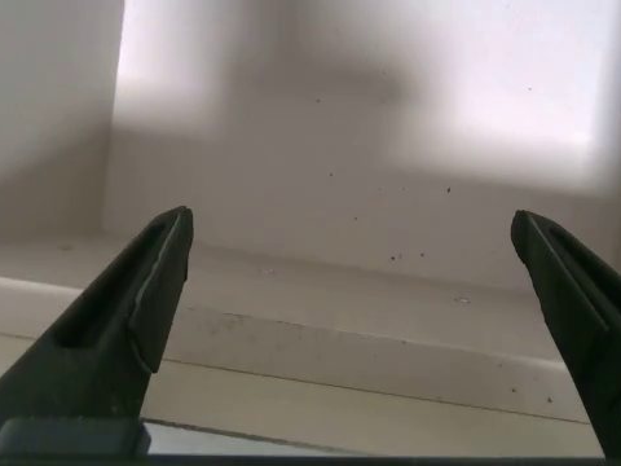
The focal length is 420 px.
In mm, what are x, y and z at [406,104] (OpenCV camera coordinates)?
(57, -76, 247)

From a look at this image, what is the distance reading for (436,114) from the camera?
24.7 centimetres

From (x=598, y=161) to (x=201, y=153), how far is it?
0.238 metres

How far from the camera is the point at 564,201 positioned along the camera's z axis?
0.248 meters

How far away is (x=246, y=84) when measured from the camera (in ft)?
0.811

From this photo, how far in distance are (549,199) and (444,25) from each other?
121 millimetres

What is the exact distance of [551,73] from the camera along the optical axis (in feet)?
0.793

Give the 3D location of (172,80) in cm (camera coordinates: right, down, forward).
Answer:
(-8.0, -8.9, 24.7)

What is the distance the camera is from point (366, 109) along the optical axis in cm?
24.8

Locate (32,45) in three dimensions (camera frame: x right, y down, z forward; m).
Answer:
(-0.120, -0.081, 0.183)

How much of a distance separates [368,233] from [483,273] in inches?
2.95

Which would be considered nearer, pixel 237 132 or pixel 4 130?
pixel 4 130

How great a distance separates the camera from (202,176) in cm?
25.5

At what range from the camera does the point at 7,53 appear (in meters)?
0.171

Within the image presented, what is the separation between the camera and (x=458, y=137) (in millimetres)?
248

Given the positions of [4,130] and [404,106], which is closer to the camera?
[4,130]

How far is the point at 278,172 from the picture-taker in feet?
0.831

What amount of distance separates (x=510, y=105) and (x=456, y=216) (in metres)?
0.073

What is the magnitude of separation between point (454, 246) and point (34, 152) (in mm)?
228

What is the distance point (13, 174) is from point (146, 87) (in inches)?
3.58

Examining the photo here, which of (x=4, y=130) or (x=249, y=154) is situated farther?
(x=249, y=154)
